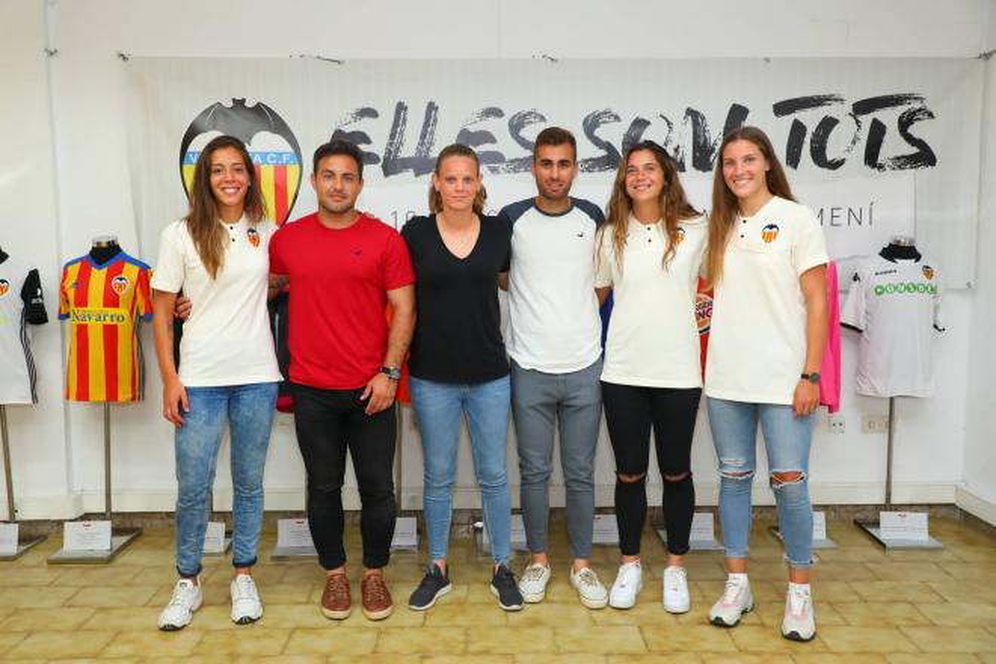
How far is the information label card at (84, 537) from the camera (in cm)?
312.5
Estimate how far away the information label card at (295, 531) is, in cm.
315.0
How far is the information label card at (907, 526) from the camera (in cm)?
324.8
